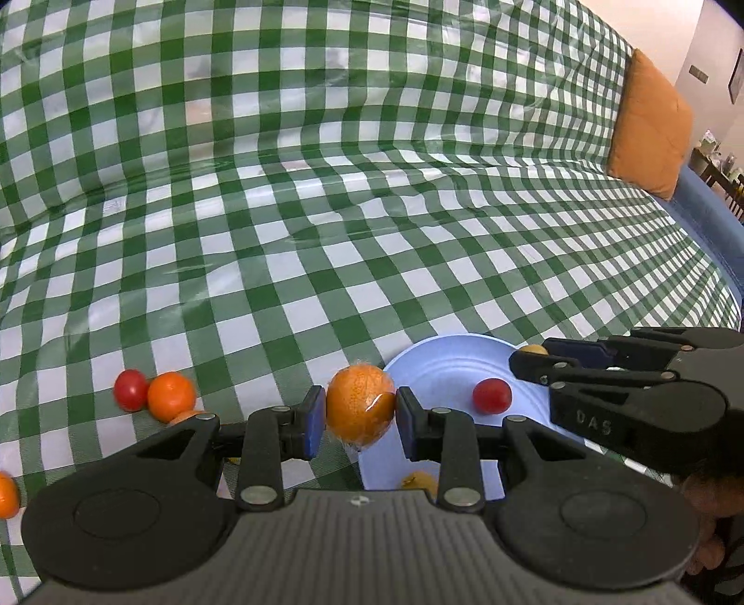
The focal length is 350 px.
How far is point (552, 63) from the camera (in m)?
0.482
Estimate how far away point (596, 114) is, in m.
0.627
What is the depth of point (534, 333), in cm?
33.7
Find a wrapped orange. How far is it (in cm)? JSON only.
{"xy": [360, 405], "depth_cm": 14.0}
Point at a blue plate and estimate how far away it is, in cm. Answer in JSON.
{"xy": [447, 368], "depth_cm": 28.1}
